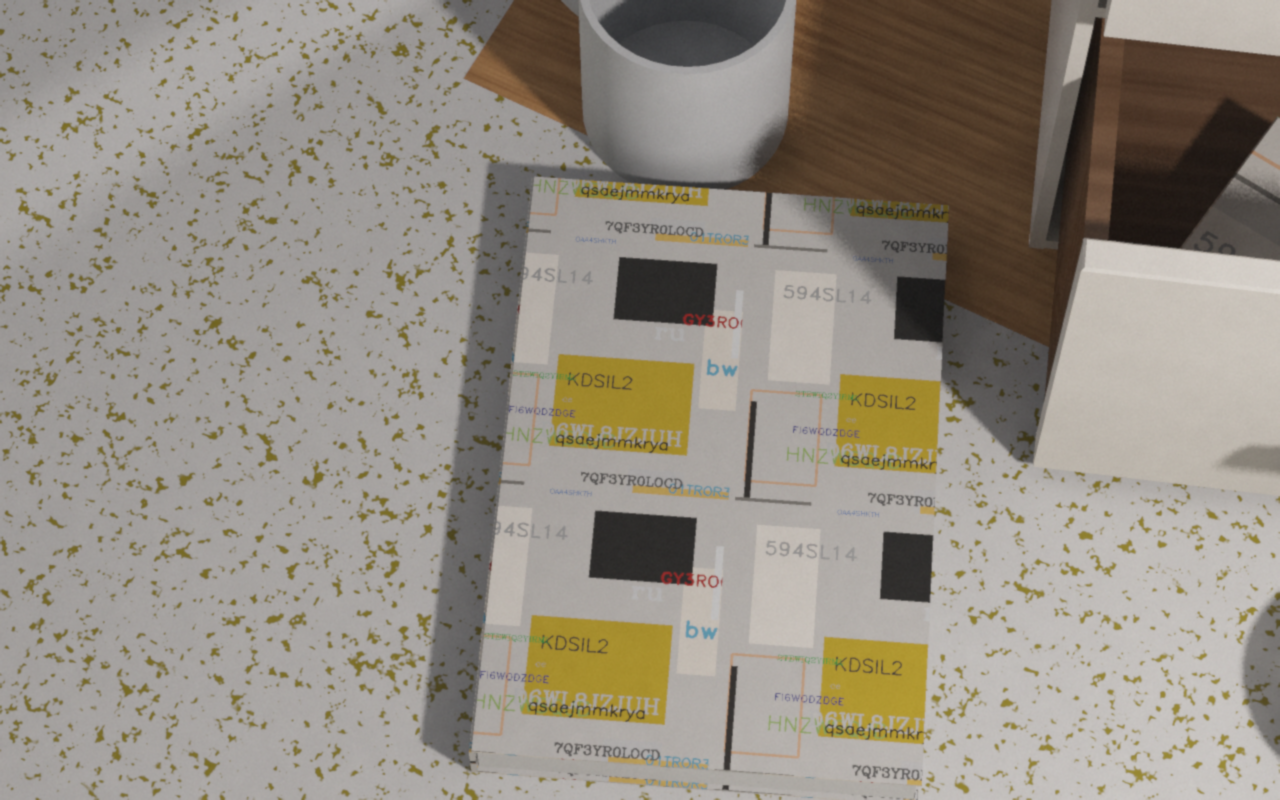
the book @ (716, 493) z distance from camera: 116.8 cm
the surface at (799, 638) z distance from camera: 114.4 cm
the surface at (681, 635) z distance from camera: 114.5 cm
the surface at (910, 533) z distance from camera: 116.1 cm
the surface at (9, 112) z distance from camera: 126.2 cm
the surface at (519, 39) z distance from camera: 127.5 cm
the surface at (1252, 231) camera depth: 119.6 cm
